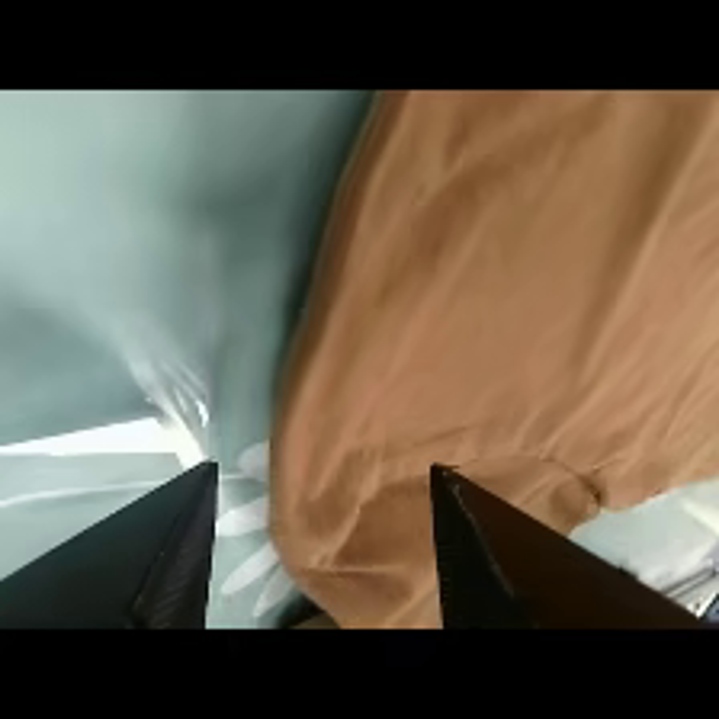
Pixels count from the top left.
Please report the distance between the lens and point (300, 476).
Approx. 213mm.
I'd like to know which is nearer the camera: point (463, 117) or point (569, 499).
Point (463, 117).
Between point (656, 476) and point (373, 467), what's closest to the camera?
Point (373, 467).
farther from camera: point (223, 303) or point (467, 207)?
Point (467, 207).
